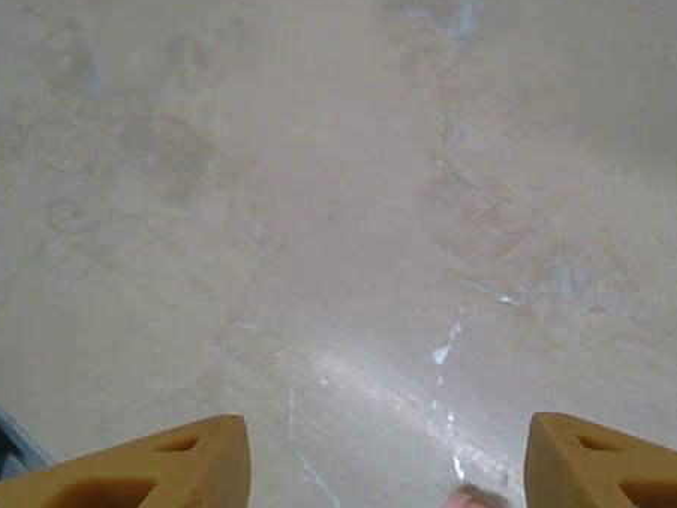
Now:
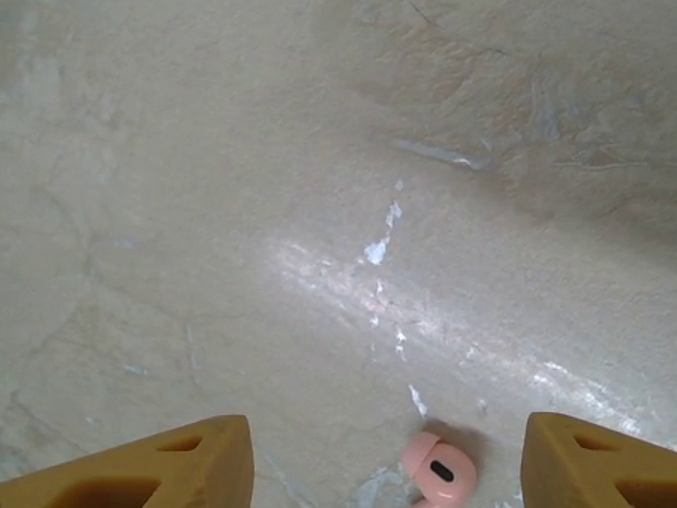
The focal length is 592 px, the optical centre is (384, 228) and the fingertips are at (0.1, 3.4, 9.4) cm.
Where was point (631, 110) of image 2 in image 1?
[618, 280]
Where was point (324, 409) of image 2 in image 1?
[386, 468]
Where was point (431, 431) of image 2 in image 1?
[466, 492]
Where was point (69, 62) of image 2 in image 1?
[237, 196]
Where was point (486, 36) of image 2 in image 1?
[529, 222]
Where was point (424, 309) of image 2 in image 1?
[470, 399]
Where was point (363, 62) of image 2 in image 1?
[445, 226]
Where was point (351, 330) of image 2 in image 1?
[415, 409]
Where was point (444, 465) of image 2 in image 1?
out of view
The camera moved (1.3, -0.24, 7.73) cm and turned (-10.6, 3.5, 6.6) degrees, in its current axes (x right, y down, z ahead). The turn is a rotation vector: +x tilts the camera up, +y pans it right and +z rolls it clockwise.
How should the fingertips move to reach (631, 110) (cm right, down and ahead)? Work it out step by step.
In image 1: (618, 280)
Lens distortion: small
Without the rotation = (618, 280) rotated by (10.6, -3.5, -6.6) degrees = (576, 146)
Parallax in x = 576 − 631 = -55 px
Pixels from centre = 576 − 384 = 192 px
Depth = (focal length × move right − pixels from centre × move ahead) / parallax = (592 × 1.3 − 192 × 7.73) / (-55) = (769.6 − 1484.16) / (-55) = -714.56 / (-55) = 13.0 cm
Right of the camera = (x − centre x) × depth / focal length = (631 − 384) × 13.0 / 592 = 5.4 cm
Down from the camera = (y − centre y) × depth / focal length = (110 − 228) × 13.0 / 592 = -2.6 cm
From the fingertips = (right, down, depth) − fingertips = (5.4, -2.6, 13.0) − (0.1, 3.4, 9.4) = (5.3, -6.0, 3.6) cm
Between the fingers? no
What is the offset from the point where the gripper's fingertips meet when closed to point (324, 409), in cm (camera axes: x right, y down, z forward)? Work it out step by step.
In image 1: (386, 468)
Lens distortion: small
Without the rotation = (386, 468) rotated by (10.6, -3.5, -6.6) degrees = (371, 349)
Parallax in y = 349 − 409 = -60 px
Pixels from centre = 349 − 228 = 121 px
Depth = (focal length × move down − pixels from centre × move ahead) / parallax = (592 × (-0.24) − 121 × 7.73) / (-60) = (-142.08 − 935.33) / (-60) = -1077.41 / (-60) = 18.0 cm
Right of the camera = (x − centre x) × depth / focal length = (324 − 384) × 18.0 / 592 = -1.8 cm
Down from the camera = (y − centre y) × depth / focal length = (409 − 228) × 18.0 / 592 = 5.5 cm
From the fingertips = (right, down, depth) − fingertips = (-1.8, 5.5, 18.0) − (0.1, 3.4, 9.4) = (-1.9, 2.1, 8.6) cm
Between the fingers? no
